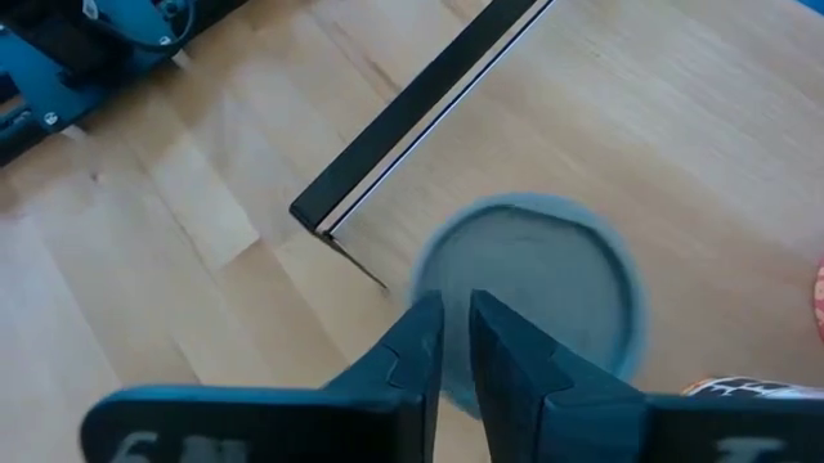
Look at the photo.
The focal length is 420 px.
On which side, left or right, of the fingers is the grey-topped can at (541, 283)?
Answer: Hmm, right.
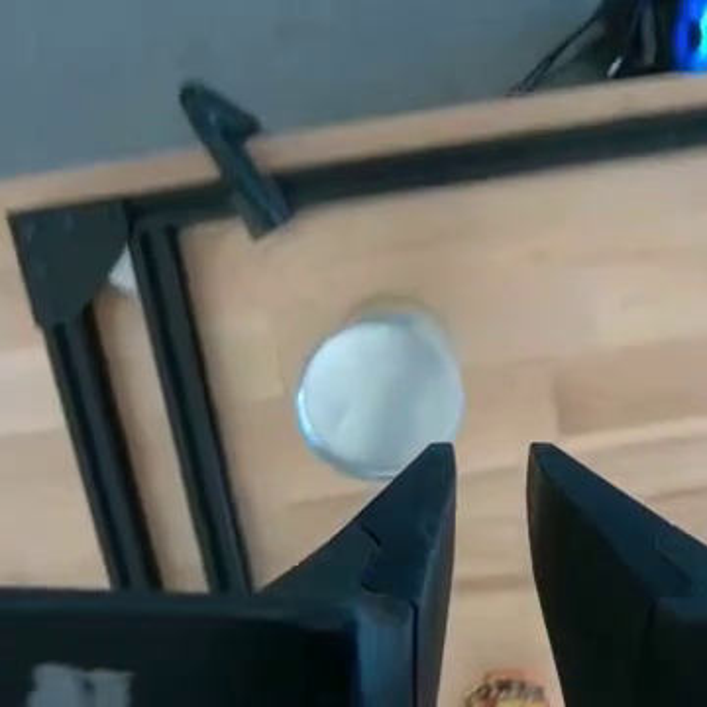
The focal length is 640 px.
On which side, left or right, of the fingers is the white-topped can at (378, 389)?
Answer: Hmm, left.
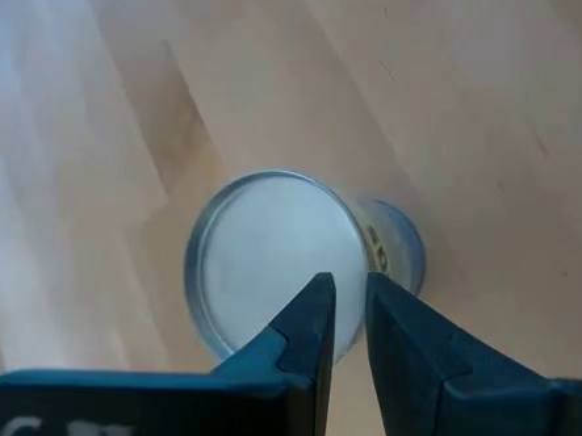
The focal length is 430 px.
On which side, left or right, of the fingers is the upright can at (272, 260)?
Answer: Hmm, left.
